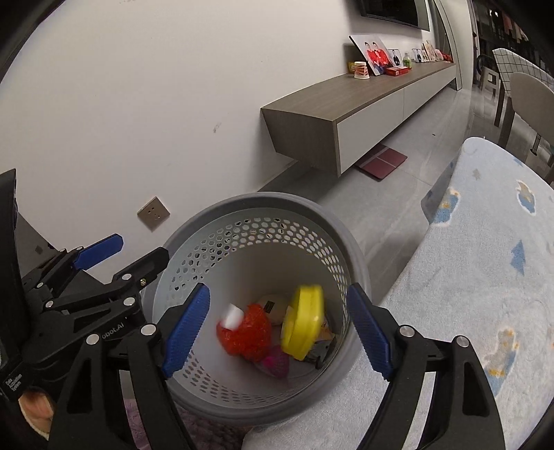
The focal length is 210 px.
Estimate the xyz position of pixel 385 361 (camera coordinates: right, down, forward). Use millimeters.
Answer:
(39, 46, 60)

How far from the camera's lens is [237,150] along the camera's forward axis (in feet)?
2.328

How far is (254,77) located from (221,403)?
82.0 centimetres

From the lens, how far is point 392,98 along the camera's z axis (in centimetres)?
61.6

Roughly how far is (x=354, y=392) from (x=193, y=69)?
76.4 centimetres

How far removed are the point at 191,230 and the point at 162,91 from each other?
18.90 inches

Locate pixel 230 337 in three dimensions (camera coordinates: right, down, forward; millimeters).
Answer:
(-81, 172, 328)

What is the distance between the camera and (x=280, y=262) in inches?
13.70

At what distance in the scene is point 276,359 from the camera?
1.089 ft

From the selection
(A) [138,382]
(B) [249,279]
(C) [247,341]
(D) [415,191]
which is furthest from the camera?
(D) [415,191]

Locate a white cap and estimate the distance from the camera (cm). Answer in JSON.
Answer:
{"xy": [232, 318], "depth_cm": 34.9}

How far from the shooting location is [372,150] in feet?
3.102

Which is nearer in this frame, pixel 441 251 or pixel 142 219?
pixel 441 251

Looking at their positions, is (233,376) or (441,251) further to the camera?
(233,376)

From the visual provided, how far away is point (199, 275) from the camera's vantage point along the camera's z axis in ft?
1.026

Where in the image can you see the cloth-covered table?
(485, 277)

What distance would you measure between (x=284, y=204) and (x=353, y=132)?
0.476 metres

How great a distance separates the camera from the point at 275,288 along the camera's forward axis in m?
0.409

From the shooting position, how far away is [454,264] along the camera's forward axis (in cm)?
16.6
